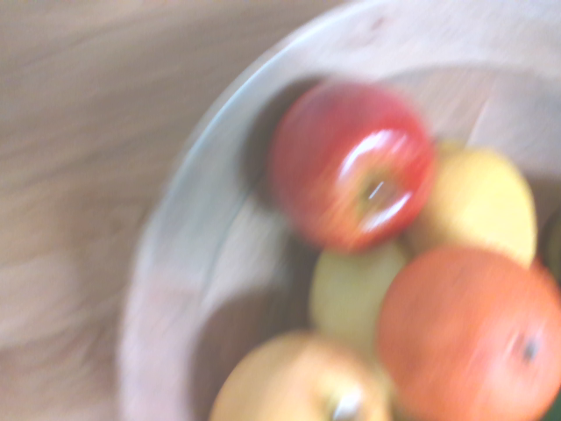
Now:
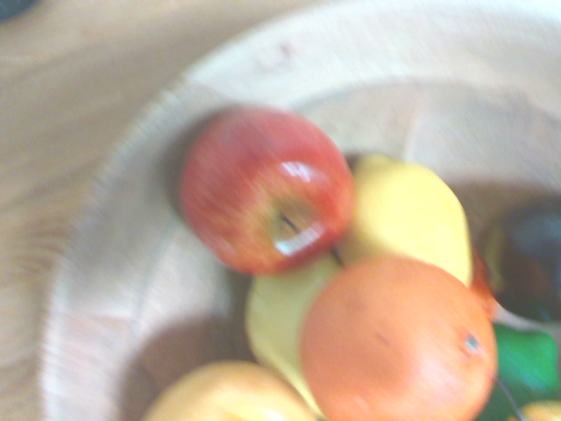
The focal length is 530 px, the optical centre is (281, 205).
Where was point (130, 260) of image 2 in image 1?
[204, 226]
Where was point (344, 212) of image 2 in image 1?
[423, 192]
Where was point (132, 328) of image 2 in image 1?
[201, 293]
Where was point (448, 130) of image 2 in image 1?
[513, 123]
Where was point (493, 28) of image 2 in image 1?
out of view
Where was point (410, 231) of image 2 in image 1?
[483, 215]
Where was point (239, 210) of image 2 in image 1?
[330, 180]
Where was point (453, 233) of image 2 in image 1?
[521, 220]
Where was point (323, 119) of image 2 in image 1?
hidden
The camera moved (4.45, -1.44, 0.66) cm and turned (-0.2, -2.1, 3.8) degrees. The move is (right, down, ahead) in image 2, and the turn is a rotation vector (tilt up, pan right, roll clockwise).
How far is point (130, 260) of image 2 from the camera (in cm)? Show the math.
In image 1: (204, 226)
Lens distortion: small
With the camera's turn undone = (204, 226) rotated by (0.2, 2.1, -3.8) degrees = (225, 228)
Disparity in x = 225 - 130 = 95 px
Pixels from centre = 225 - 281 = -56 px
Depth = (focal length * move right - pixels from centre * move ahead) / disparity = (530 * 4.45 - (-56) * 0.66) / 95 = (2358.5 - (-36.96)) / 95 = 2395.46 / 95 = 25.2 cm
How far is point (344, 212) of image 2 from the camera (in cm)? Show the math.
In image 1: (423, 192)
Lens distortion: small
With the camera's turn undone = (423, 192) rotated by (0.2, 2.1, -3.8) degrees = (443, 180)
Disparity in x = 443 - 344 = 99 px
Pixels from centre = 443 - 281 = 162 px
Depth = (focal length * move right - pixels from centre * move ahead) / disparity = (530 * 4.45 - 162 * 0.66) / 99 = (2358.5 - 106.92) / 99 = 2251.58 / 99 = 22.7 cm
